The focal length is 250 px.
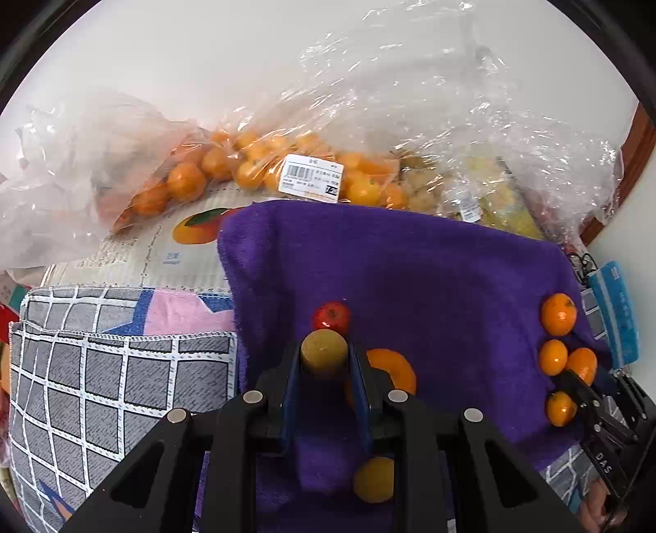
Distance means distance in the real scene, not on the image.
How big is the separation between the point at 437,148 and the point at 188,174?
245mm

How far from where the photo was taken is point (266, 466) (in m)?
0.097

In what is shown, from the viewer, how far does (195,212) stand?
208 millimetres

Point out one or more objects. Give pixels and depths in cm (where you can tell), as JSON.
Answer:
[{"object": "purple towel", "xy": [431, 279], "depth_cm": 19.1}, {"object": "yellow fruit", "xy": [374, 480], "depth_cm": 9.7}, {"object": "small yellow-brown fruit", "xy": [324, 351], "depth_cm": 10.9}, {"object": "small red fruit", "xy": [333, 317], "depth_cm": 14.7}, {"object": "orange", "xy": [392, 371]}]

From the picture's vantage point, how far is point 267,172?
0.697 ft

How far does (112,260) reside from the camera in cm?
16.9

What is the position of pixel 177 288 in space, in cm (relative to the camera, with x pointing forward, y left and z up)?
(16.5, 10.8, -0.2)

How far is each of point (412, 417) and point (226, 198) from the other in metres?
0.236

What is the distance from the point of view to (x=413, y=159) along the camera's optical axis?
22.6cm

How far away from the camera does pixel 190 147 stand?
0.203 meters

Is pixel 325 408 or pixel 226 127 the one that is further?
pixel 226 127

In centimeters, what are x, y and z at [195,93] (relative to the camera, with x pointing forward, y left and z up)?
(19.3, 14.1, 21.2)

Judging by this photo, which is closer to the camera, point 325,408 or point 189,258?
point 325,408

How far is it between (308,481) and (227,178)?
0.268m

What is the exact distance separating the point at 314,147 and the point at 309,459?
238 mm

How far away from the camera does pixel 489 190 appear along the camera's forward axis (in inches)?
8.24

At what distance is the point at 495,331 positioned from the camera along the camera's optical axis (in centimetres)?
17.4

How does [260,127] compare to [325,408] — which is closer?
[325,408]
